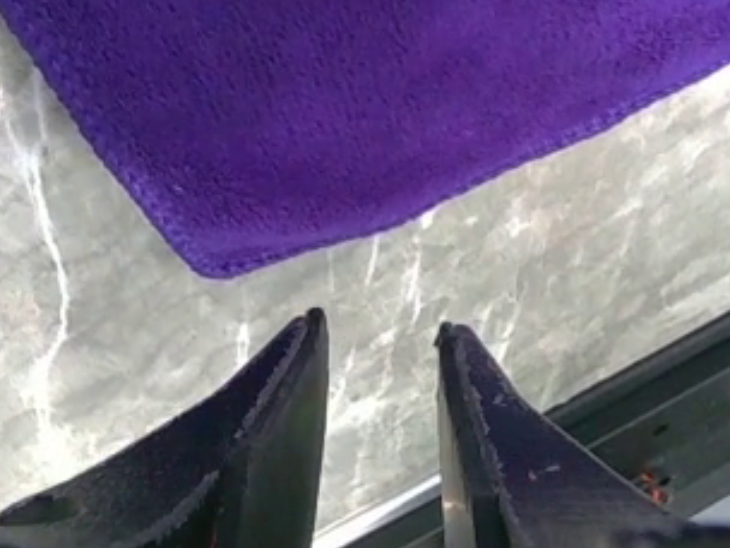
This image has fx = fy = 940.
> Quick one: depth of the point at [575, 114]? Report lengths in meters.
0.198 m.
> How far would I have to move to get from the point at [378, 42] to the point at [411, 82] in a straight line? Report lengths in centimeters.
1.2 cm.
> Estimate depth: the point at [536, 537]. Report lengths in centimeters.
6.9 cm.
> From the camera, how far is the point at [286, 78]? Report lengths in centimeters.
16.9 cm.
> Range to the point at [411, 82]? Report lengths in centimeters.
17.9 cm.
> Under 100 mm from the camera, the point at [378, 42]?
No.
